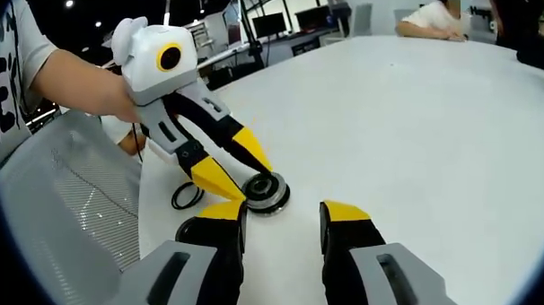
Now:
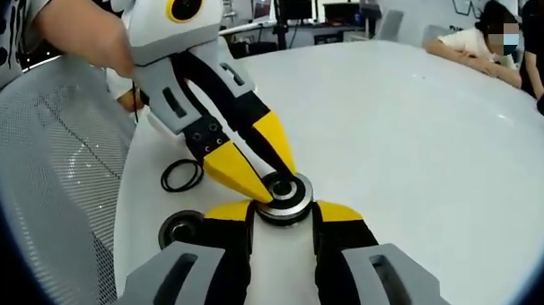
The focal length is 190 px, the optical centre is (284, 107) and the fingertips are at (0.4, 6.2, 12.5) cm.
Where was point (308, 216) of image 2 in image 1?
[287, 204]
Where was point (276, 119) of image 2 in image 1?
[251, 132]
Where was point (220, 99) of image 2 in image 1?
[205, 124]
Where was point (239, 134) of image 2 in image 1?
[224, 148]
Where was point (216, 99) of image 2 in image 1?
[202, 125]
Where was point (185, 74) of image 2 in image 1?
[175, 111]
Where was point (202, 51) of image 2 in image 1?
[186, 91]
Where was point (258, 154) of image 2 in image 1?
[242, 161]
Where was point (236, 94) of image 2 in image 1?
[217, 119]
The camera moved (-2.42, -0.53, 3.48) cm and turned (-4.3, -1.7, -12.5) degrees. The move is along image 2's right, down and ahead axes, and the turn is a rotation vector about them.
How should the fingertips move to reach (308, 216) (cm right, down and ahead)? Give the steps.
Match in image 1: (287, 204)
Lens distortion: too large to triangulate
Estimated depth ~ 11.9 cm
Right of the camera ~ 1.8 cm
Down from the camera ~ 7.8 cm
From the fingertips = (right, down, depth) - fingertips = (1.8, 7.8, 11.9) - (0.4, 6.2, 12.5) = (1.4, 1.6, -0.6) cm
Would the fingertips close on that exact spot? maybe
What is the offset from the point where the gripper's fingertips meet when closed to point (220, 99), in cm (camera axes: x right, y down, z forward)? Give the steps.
Match in image 1: (205, 124)
Lens distortion: too large to triangulate
Estimated depth ~ 14.1 cm
Right of the camera ~ -4.9 cm
Down from the camera ~ -0.6 cm
From the fingertips = (right, down, depth) - fingertips = (-4.9, -0.6, 14.1) - (0.4, 6.2, 12.5) = (-5.3, -6.8, 1.6) cm
Would the fingertips close on that exact spot? no
